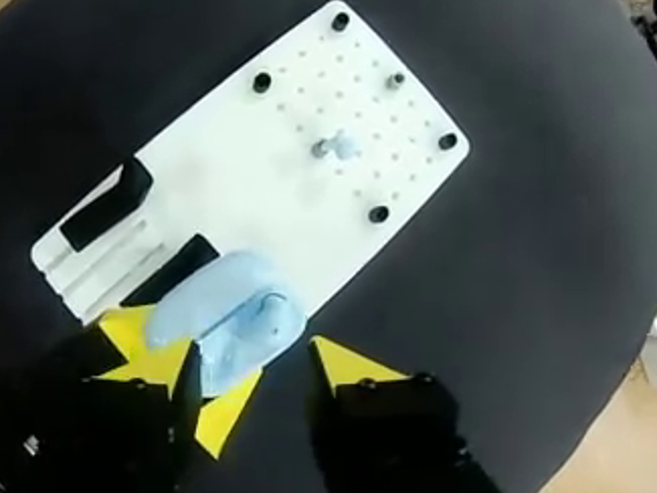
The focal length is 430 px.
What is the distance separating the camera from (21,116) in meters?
0.237

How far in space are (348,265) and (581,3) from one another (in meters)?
0.424

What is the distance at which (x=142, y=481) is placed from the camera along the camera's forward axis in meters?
0.063

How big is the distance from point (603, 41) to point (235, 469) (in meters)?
0.571

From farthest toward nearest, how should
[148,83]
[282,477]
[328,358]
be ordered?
[282,477], [148,83], [328,358]

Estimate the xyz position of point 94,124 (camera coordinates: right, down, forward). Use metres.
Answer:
(-0.160, -0.082, 0.252)

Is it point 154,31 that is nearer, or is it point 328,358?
point 328,358

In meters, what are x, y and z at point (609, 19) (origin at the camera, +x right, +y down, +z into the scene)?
(0.372, -0.265, 0.399)

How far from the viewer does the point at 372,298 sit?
0.994ft

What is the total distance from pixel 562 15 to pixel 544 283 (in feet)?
0.950

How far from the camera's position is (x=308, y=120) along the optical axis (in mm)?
287

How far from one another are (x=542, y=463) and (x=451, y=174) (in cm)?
30.9

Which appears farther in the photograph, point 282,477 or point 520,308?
point 520,308

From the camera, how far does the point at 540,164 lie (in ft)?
1.145

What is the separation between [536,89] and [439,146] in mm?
139

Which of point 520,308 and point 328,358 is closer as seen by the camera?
point 328,358

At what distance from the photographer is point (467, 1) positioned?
33.5cm

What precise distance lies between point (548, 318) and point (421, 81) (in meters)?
0.237

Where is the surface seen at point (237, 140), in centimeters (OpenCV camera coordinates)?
(-6.0, -7.0, 27.4)

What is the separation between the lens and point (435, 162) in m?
0.314

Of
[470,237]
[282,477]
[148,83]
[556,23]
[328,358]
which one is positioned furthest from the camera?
[556,23]

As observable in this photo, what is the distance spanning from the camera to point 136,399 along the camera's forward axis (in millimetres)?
82

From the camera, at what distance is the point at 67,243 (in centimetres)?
24.4
